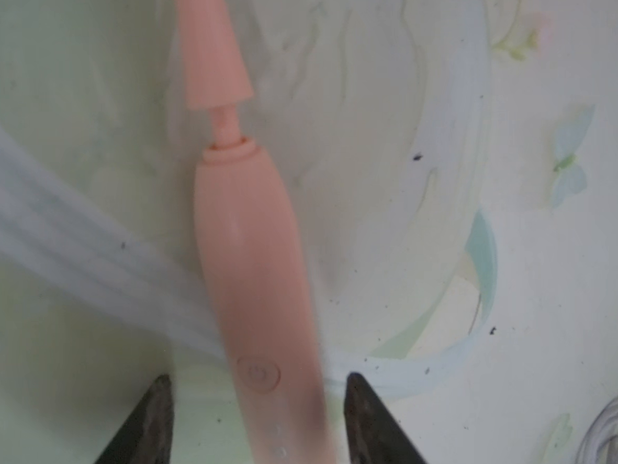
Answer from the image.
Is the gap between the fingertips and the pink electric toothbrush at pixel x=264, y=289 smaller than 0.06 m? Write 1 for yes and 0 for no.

1

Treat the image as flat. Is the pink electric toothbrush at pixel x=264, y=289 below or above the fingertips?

above

